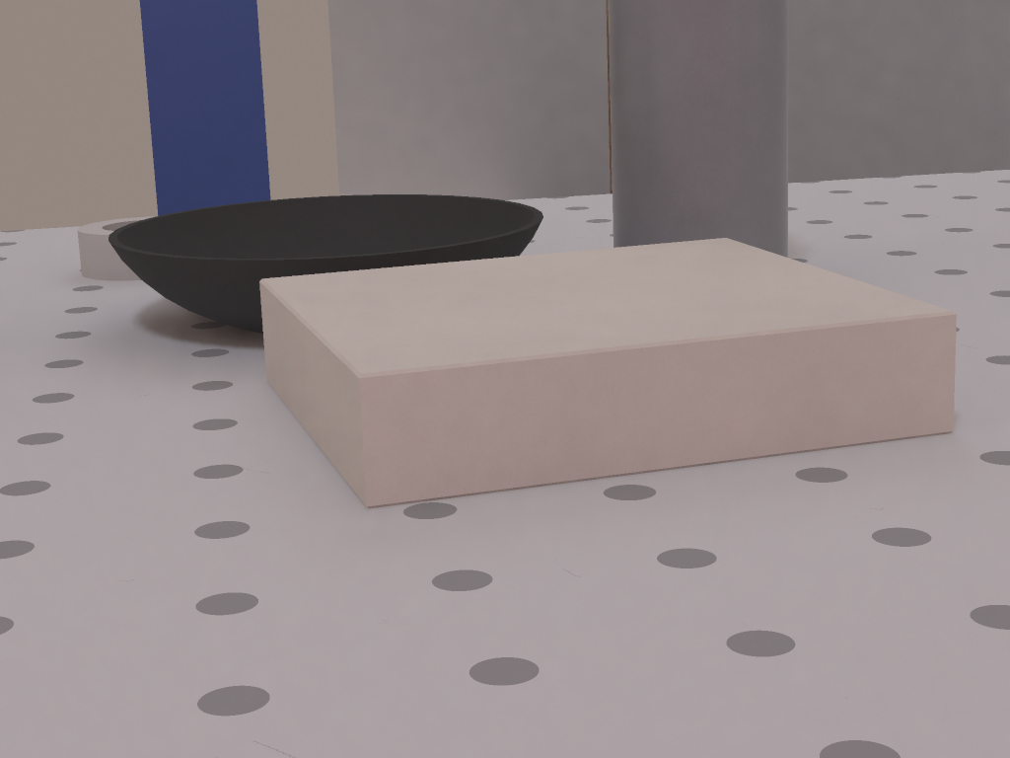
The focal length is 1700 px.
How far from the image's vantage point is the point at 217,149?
12.198ft

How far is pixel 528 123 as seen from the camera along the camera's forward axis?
5206 millimetres

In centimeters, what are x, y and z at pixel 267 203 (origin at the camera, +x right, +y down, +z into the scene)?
(-9.3, -6.9, 66.7)

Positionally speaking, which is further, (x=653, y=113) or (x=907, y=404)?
(x=653, y=113)

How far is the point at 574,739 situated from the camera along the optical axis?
0.881 ft

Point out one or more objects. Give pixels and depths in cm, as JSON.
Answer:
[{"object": "bowl", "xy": [310, 237], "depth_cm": 66.6}]

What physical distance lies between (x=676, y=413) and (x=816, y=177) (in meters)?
4.061

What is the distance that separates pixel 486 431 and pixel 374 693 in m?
0.113

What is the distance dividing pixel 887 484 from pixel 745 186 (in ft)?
0.755

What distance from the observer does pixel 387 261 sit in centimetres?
53.4

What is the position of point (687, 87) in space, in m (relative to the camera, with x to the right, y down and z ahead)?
(0.064, -0.102, 0.593)

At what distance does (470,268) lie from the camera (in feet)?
1.669

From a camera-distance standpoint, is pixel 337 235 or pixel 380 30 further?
pixel 380 30

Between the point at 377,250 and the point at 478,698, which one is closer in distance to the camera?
the point at 478,698

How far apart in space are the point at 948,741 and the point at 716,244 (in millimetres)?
291

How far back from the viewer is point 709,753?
26.2 cm

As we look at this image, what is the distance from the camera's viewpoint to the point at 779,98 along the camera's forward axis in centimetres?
60.7

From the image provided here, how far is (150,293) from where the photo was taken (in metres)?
0.667
